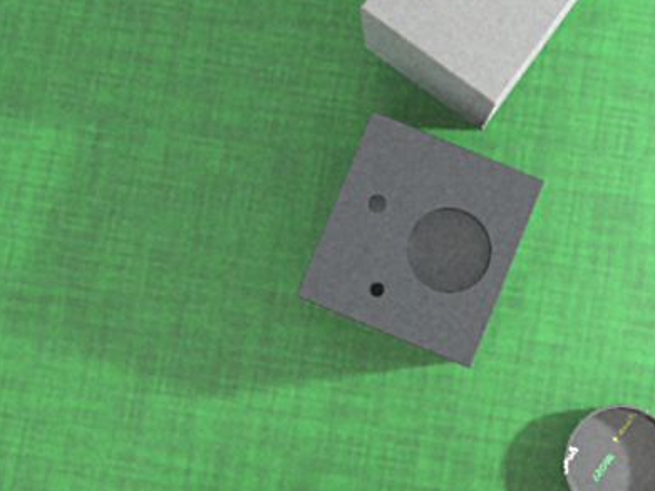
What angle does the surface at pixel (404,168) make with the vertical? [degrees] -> 90
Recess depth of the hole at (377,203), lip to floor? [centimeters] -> 1
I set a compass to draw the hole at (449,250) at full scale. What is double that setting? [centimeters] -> 4
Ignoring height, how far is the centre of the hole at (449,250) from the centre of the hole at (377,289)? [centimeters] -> 4
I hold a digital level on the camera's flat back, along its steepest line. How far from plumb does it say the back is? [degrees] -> 87
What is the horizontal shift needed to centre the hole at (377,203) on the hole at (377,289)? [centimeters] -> 4
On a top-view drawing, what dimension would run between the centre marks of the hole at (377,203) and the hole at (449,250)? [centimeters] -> 4
